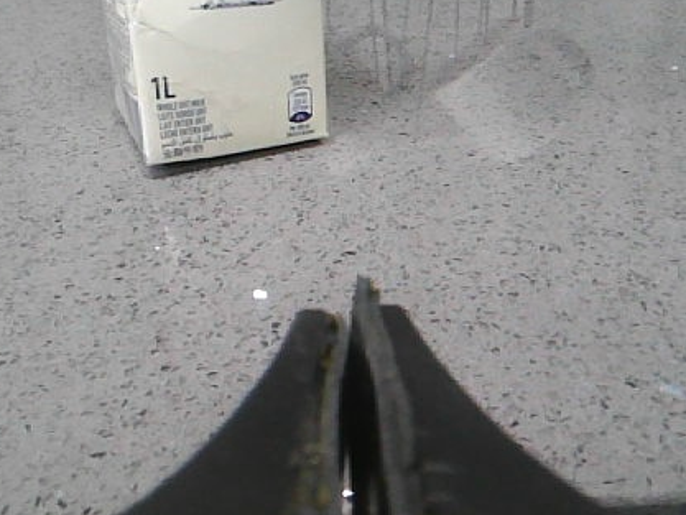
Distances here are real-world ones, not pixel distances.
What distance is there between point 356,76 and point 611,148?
0.437 ft

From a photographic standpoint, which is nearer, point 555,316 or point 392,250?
point 555,316

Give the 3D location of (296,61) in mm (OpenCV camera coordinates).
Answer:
(-18, -75, 302)

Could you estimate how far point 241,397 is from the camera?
0.208m

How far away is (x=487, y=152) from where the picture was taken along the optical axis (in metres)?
0.319

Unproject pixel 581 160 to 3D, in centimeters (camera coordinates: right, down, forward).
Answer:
(9.3, -3.8, 31.1)

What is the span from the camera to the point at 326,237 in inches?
10.62

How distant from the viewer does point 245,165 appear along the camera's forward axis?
315 mm

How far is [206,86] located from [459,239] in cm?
10.9

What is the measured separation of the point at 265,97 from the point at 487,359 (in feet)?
0.465

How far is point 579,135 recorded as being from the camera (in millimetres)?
329

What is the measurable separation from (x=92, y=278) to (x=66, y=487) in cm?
8.1

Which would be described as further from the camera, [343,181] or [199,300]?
[343,181]

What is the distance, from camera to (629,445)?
0.632 ft

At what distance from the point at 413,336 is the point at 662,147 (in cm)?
24.6

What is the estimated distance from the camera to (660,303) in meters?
0.235

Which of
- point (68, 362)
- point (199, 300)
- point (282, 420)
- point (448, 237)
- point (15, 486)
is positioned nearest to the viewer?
point (282, 420)

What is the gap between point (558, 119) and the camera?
0.343 m

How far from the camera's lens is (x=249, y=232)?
0.899ft

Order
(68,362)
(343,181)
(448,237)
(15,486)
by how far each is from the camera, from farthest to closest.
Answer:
(343,181) → (448,237) → (68,362) → (15,486)

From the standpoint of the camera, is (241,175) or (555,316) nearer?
(555,316)

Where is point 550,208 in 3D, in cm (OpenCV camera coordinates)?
(7.2, -1.7, 28.1)
